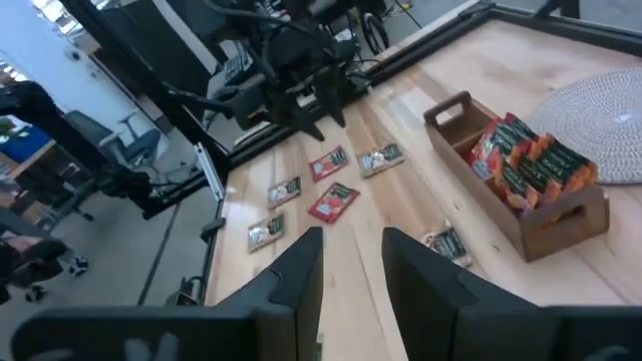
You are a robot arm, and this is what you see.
quick check: the tray seen at x=562, y=217 left or right of the tool tip
A) right
B) left
Answer: A
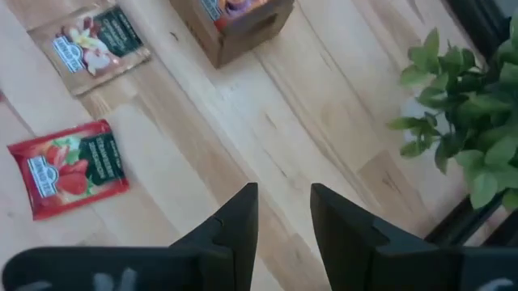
quick check: the red sachet seen at x=70, y=169 left or right of the tool tip
A) right
B) left
Answer: B
